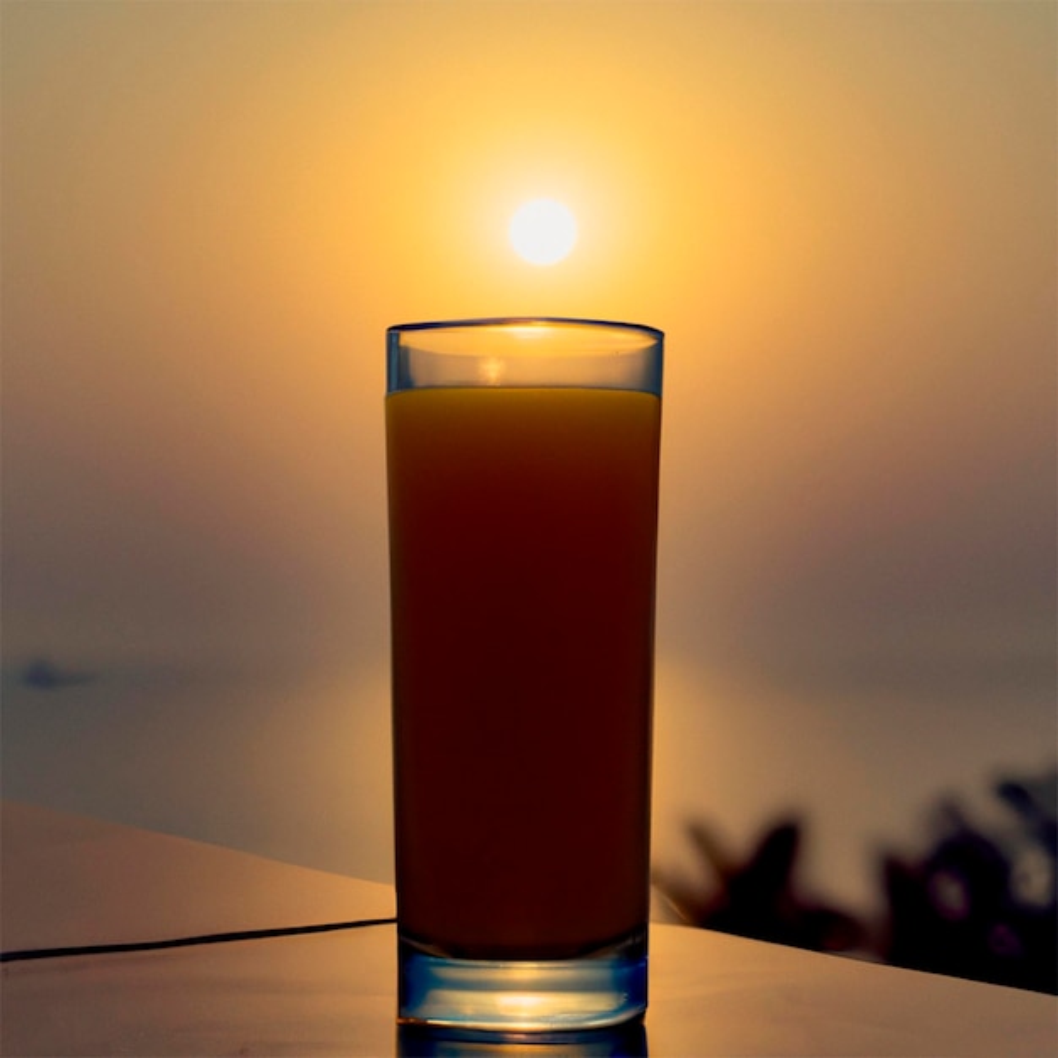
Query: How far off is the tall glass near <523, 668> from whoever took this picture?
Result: 49.1 centimeters
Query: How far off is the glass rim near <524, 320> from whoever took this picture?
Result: 49.0 centimeters
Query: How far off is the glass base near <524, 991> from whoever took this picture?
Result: 49.1 centimeters
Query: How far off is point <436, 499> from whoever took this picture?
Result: 49.7 centimeters
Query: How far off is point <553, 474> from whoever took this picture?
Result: 49.2 centimeters
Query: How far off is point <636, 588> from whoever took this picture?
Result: 50.1 centimeters
